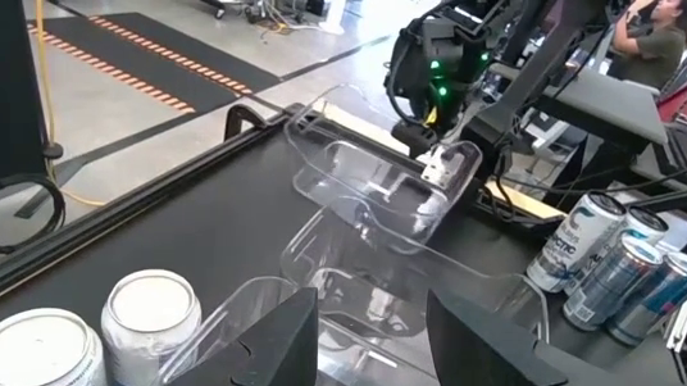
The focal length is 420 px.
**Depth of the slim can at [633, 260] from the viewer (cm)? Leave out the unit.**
52

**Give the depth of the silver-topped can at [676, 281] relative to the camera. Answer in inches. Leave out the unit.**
20

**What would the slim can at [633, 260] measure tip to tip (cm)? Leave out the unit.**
14

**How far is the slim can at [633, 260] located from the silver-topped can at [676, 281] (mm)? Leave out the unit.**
61

